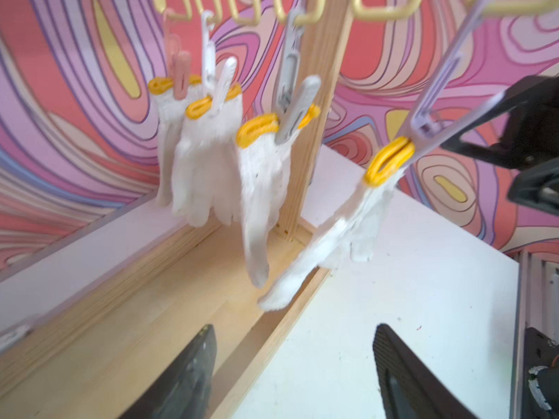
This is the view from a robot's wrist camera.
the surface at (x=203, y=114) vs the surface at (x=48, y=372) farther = The surface at (x=48, y=372)
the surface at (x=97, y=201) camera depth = 47.6 centimeters
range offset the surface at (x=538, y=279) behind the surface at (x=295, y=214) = 6.3 centimeters
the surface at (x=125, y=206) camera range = 51.5 centimeters
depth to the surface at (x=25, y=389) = 30.6 centimeters
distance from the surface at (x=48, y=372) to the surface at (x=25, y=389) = 2.2 centimeters
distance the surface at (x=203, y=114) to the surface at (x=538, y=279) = 73.2 centimeters
